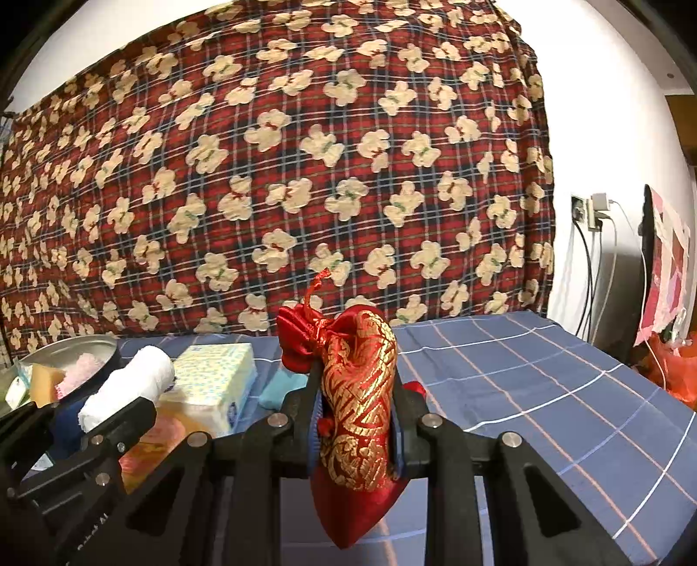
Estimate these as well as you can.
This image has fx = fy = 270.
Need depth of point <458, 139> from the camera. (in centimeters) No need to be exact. 42 centimeters
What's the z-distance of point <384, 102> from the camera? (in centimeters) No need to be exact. 39 centimeters
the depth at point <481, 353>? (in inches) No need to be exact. 15 inches
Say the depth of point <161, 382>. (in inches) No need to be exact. 5 inches
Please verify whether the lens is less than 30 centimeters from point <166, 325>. nope
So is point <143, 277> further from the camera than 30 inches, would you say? nope
